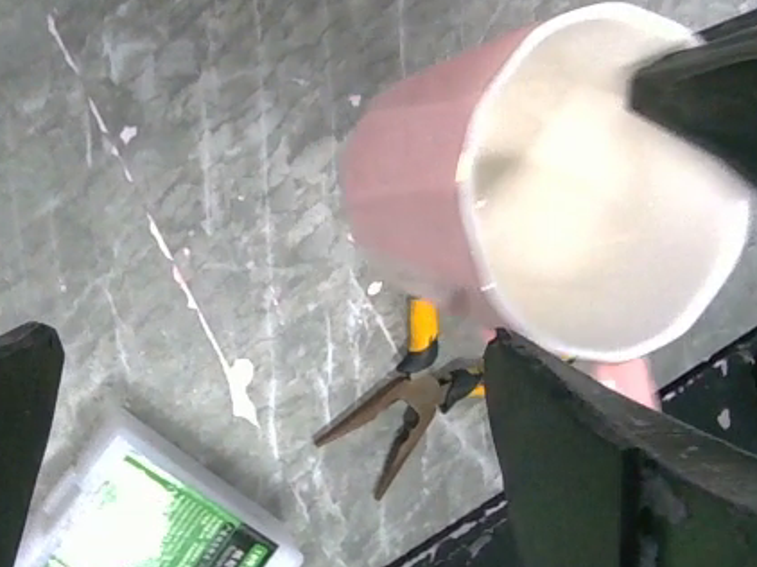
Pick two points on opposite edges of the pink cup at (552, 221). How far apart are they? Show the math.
Real size ≈ 8.0 cm
Edges: (493, 41), (598, 359)
Size in the image = √((598 - 493)² + (359 - 41)²) = 335 px
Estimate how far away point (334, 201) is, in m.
0.387
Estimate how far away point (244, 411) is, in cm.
38.0
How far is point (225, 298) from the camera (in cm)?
37.5
